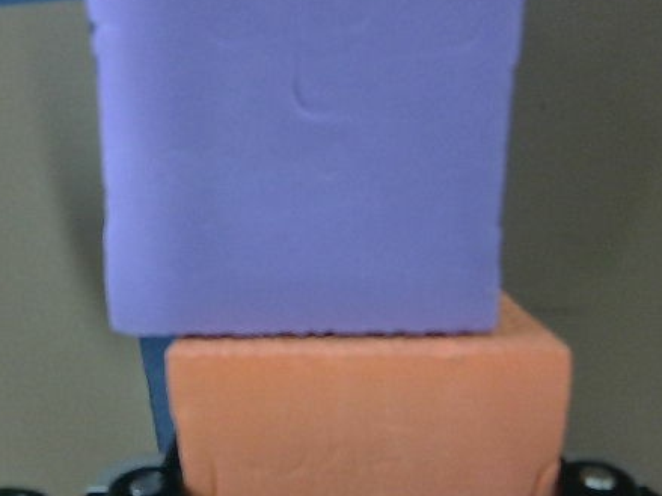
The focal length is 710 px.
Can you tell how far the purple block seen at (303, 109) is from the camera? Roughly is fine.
4 in

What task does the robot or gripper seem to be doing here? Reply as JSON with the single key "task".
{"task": "stacking blocks"}

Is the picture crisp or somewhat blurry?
Somewhat blurry

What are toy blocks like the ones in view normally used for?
Stacking and building

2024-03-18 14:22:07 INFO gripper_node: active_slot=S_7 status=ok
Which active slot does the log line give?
S_7

